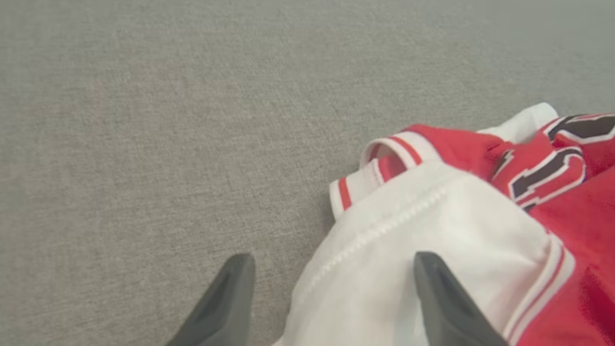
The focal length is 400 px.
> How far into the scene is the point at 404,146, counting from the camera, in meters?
0.161 meters
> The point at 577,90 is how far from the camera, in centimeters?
29.9 centimeters
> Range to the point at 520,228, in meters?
0.115 meters
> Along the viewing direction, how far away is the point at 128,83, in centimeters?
20.2 centimeters
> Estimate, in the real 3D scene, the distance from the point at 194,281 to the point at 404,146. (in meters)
0.096 meters
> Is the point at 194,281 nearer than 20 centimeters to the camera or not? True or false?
true
